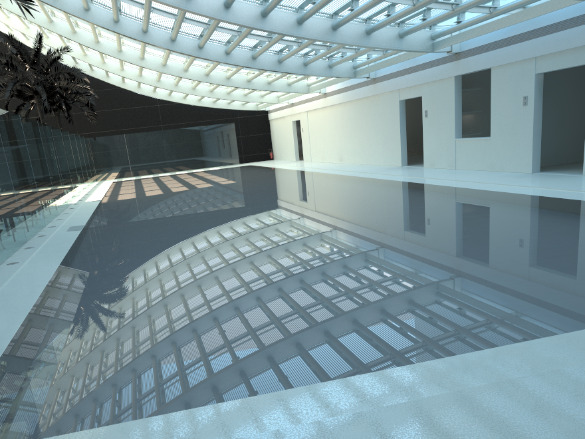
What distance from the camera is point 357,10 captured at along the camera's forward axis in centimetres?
1480

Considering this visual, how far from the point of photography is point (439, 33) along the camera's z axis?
16.9 metres

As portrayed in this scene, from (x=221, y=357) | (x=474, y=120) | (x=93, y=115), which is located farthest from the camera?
(x=93, y=115)

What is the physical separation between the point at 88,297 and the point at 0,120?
275 inches

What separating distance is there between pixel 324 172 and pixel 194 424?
21077 millimetres

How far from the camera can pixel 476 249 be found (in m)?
7.27

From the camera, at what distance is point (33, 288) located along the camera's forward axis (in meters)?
7.64

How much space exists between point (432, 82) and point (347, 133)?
818 centimetres

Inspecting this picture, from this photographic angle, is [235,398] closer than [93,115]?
Yes

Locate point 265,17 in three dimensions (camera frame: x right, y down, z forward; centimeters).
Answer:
(-70, -505, 1617)

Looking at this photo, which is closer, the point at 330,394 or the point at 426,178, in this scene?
the point at 330,394

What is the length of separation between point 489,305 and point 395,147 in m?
17.9

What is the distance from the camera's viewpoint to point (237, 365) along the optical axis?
4.17m

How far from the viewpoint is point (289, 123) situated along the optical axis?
36574 millimetres

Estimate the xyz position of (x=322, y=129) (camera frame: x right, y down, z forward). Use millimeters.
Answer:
(1510, -4395, 30634)

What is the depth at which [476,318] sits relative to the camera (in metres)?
4.68

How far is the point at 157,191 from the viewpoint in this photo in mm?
23911

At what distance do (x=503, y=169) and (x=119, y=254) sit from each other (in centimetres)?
1074

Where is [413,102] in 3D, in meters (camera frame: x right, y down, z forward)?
(5.90, -5.56, 30.21)

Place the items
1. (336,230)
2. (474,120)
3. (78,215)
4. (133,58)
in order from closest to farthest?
(336,230) < (78,215) < (474,120) < (133,58)

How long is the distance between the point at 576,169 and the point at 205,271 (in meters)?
10.8

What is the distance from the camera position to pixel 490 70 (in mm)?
20043

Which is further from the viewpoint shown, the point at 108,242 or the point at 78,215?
the point at 78,215
